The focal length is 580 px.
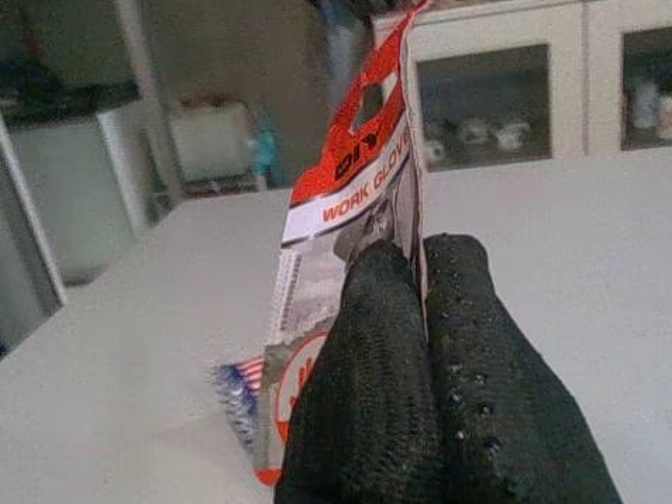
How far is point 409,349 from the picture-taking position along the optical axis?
0.068m

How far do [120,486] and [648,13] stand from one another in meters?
1.017

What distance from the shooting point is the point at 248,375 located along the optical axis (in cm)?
31.7

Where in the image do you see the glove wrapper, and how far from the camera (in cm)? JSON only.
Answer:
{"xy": [358, 190], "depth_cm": 13.7}

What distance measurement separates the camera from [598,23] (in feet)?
3.017

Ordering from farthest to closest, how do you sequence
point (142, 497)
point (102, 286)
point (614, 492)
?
point (102, 286) > point (142, 497) > point (614, 492)

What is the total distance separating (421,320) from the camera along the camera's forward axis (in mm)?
76

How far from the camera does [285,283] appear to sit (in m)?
0.163

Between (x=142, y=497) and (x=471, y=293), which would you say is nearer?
(x=471, y=293)

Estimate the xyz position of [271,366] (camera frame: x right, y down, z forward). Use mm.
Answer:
(-19, 33, 169)

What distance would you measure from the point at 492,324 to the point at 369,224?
0.062 metres

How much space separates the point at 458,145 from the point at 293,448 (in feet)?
3.448

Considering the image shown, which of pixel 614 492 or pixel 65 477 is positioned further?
pixel 65 477

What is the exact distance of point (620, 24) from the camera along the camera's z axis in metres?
0.918

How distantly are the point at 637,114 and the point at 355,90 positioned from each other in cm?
108.5

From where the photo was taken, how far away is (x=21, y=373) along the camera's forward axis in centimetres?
42.2

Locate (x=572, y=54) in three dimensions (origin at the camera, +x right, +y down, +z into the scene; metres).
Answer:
(0.405, -0.340, 0.943)

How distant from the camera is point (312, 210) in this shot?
15.4cm
